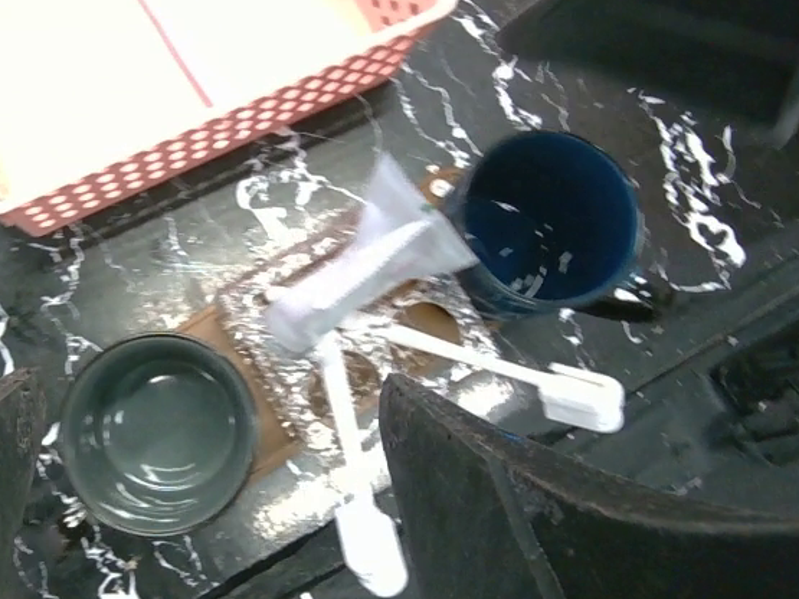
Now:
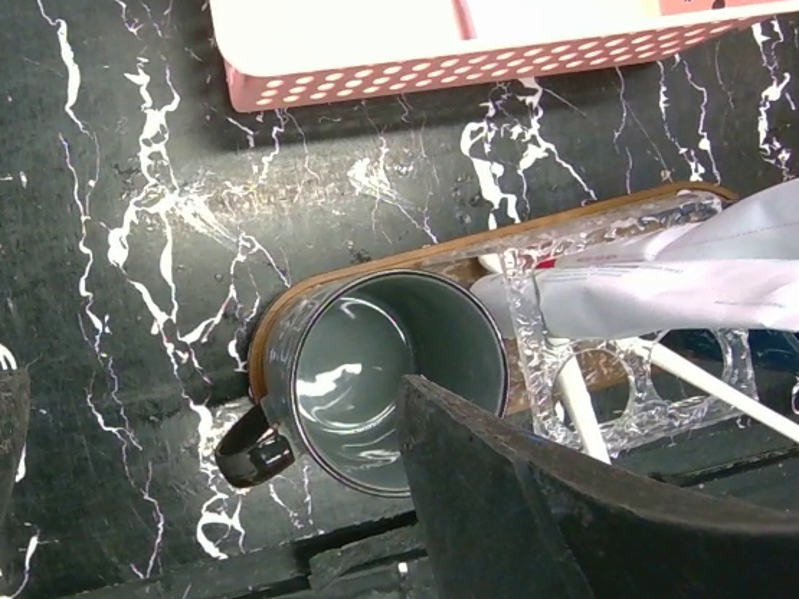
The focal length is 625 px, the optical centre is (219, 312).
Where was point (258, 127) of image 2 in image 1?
[60, 243]
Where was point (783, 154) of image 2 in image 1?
[534, 120]
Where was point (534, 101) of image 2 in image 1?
[293, 145]
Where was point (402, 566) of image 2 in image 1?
[305, 596]
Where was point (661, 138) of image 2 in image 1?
[418, 140]
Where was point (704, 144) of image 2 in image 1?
[459, 133]
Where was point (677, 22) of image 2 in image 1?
[341, 57]
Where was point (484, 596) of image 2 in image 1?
on the gripper
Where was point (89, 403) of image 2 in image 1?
out of view
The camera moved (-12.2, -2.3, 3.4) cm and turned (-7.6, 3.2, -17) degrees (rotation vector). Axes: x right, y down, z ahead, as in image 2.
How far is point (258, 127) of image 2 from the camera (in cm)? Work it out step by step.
In image 1: (60, 243)
Lens distortion: small
Corrected for the turn = (60, 243) rotated by (7.6, -3.2, 17) degrees = (59, 106)
Parallax in x = 59 - 258 = -199 px
Pixels from centre = 59 - 219 = -160 px
Depth = (focal length * move right - pixels from centre * move ahead) / parallax = (625 * (-12.2) - (-160) * 3.4) / (-199) = (-7625 - (-544)) / (-199) = -7081 / (-199) = 35.6 cm
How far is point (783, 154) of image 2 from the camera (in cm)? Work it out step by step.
In image 1: (534, 120)
Lens distortion: too large to triangulate
Estimated depth: about 38.1 cm
